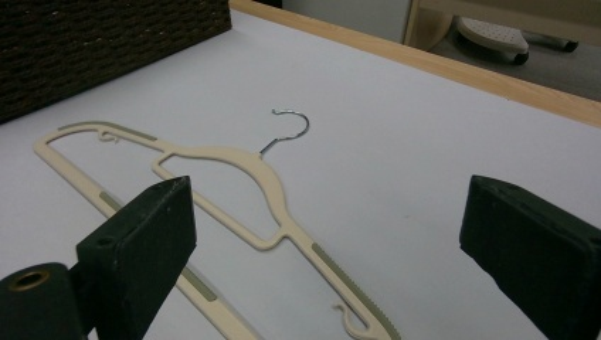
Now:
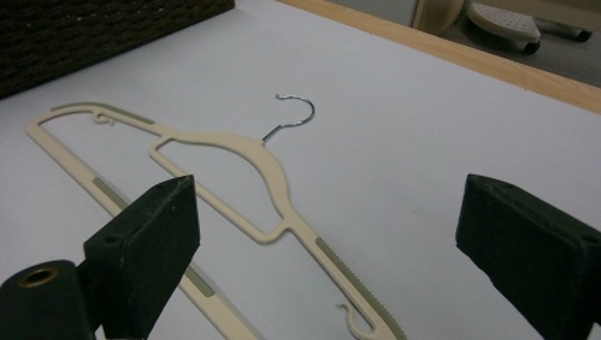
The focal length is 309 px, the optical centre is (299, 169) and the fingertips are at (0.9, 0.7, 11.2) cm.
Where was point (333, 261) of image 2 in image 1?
[328, 265]
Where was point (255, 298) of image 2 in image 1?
[255, 301]
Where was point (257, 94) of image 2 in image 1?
[253, 110]
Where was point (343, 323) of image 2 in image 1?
[339, 323]
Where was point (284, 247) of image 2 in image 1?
[282, 253]
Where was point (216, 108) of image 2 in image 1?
[215, 124]
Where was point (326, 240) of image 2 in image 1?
[322, 245]
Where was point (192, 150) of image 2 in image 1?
[192, 164]
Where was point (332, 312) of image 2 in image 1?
[328, 313]
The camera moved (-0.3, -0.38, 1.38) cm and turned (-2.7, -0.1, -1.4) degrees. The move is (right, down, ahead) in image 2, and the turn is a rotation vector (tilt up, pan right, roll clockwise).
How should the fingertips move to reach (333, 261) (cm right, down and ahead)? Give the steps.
In image 1: (328, 265)
Lens distortion: small
With the camera's turn undone = (328, 265) rotated by (2.7, 0.1, 1.4) degrees = (326, 250)
Disparity in y = 250 - 261 = -11 px
Pixels from centre = 250 - 169 = 81 px
Depth = (focal length * move down - pixels from centre * move ahead) / disparity = (309 * (-0.38) - 81 * 1.38) / (-11) = (-117.42 - 111.78) / (-11) = -229.2 / (-11) = 20.8 cm
Right of the camera = (x - centre x) * depth / focal length = (333 - 299) * 20.8 / 309 = 2.3 cm
Down from the camera = (y - centre y) * depth / focal length = (261 - 169) * 20.8 / 309 = 6.2 cm
From the fingertips = (right, down, depth) - fingertips = (2.3, 6.2, 20.8) - (0.9, 0.7, 11.2) = (1.4, 5.5, 9.6) cm
Is that point where the fingertips would close? no
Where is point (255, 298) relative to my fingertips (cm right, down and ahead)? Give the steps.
In image 1: (255, 301)
Lens distortion: small
With the camera's turn undone = (255, 301) rotated by (2.7, 0.1, 1.4) degrees = (253, 283)
Disparity in y = 283 - 298 = -15 px
Pixels from centre = 283 - 169 = 114 px
Depth = (focal length * move down - pixels from centre * move ahead) / disparity = (309 * (-0.38) - 114 * 1.38) / (-15) = (-117.42 - 157.32) / (-15) = -274.74 / (-15) = 18.3 cm
Right of the camera = (x - centre x) * depth / focal length = (255 - 299) * 18.3 / 309 = -2.6 cm
Down from the camera = (y - centre y) * depth / focal length = (298 - 169) * 18.3 / 309 = 7.6 cm
From the fingertips = (right, down, depth) - fingertips = (-2.6, 7.6, 18.3) - (0.9, 0.7, 11.2) = (-3.5, 6.9, 7.1) cm
Is that point where the fingertips would close? no
